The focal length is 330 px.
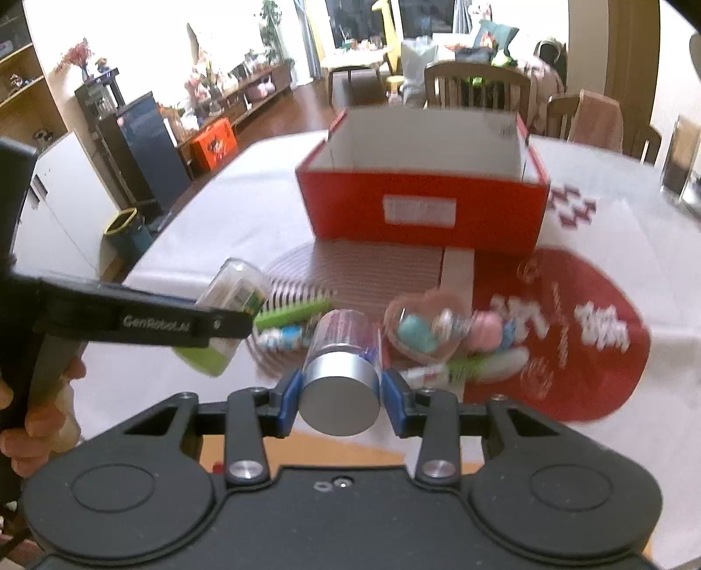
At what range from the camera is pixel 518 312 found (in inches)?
12.00

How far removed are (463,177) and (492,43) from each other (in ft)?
10.16

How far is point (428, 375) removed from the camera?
26.6 cm

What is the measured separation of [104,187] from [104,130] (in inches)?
18.59

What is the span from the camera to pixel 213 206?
55.8cm

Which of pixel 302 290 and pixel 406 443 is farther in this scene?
pixel 302 290

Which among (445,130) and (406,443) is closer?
(406,443)

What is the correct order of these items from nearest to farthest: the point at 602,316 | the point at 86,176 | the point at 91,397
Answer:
the point at 602,316 < the point at 91,397 < the point at 86,176

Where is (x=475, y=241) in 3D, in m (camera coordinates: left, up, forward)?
(-0.154, 0.069, 0.358)

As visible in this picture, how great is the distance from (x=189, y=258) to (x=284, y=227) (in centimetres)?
15.7

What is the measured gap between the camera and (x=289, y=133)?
8.968 feet

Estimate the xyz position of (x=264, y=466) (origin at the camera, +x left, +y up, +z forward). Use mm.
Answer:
(16, -33, 58)

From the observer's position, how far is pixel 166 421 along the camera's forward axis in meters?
0.08

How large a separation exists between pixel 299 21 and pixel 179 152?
3.11m

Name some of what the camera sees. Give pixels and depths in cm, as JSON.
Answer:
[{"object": "red box", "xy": [423, 211], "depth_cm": 34.6}]

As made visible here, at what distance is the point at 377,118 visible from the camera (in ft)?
1.54

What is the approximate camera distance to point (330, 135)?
433mm

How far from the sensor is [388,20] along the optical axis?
3.27 m
